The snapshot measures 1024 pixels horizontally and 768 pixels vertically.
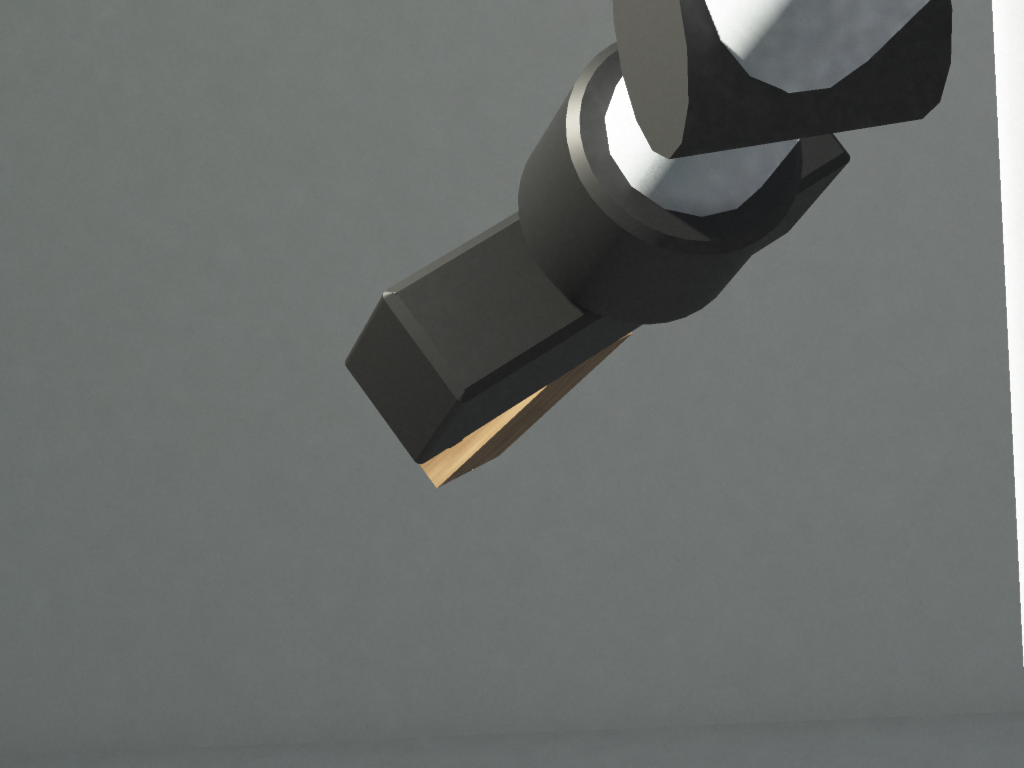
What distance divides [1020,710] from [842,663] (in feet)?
0.802

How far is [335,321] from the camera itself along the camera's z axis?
3.618 meters

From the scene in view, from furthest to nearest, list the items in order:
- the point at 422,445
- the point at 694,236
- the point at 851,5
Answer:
the point at 422,445, the point at 694,236, the point at 851,5

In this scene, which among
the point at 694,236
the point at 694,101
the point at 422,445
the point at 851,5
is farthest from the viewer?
the point at 422,445

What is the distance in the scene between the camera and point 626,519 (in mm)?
3629

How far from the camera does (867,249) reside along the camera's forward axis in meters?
3.476

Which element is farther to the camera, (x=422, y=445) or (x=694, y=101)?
(x=422, y=445)

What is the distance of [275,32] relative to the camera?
138.70 inches

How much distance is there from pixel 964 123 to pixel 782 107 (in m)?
2.798

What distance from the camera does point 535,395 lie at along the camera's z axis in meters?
0.894

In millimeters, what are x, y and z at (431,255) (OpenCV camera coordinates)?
(-107, -170, 3572)

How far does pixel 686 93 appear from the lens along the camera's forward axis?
662 mm

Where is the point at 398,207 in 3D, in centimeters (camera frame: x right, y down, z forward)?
(-15.0, -23.3, 356.1)

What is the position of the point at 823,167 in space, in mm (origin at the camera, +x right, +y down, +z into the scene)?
(96, -67, 831)

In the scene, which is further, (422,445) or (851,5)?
(422,445)

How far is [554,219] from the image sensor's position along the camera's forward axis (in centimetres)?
76.7

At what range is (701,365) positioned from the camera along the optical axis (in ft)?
11.658

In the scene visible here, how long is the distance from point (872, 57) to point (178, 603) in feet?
10.406

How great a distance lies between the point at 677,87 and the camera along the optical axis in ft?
2.192

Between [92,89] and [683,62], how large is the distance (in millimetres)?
3001

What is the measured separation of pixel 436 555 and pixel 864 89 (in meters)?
3.033

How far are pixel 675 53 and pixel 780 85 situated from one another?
27 millimetres
